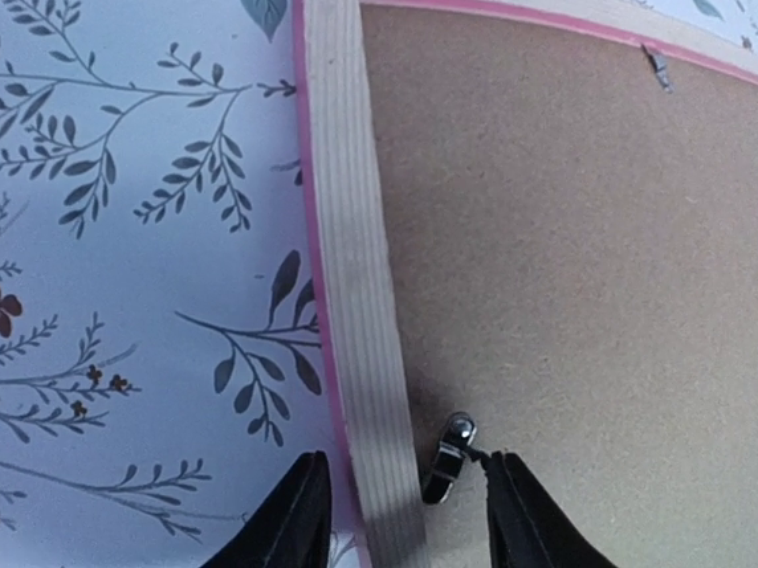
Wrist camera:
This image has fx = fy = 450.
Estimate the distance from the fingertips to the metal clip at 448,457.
0.017 m.
